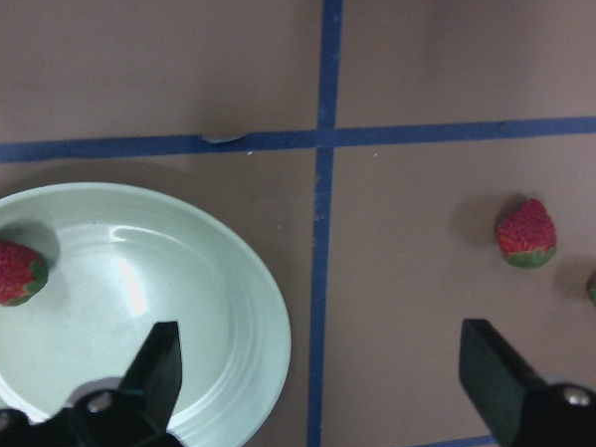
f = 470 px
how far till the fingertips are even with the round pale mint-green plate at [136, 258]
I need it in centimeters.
8.7
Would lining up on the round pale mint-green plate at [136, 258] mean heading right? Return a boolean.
false
